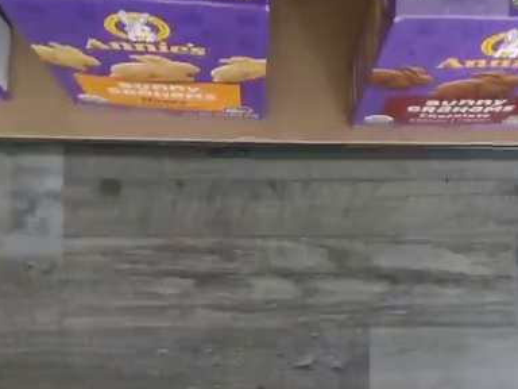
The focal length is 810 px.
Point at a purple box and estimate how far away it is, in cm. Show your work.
Position in the image: (155, 29)
Opposite edges: (23, 33), (269, 33)
Apparent size = 269 - 23 = 246 px
Real size ≈ 13.4 cm
Depth = focal length × real size / apparent size = 810 × 13.4 / 246 = 44.1 cm
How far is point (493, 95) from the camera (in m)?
0.520
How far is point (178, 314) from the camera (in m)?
0.652
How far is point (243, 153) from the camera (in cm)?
66.5
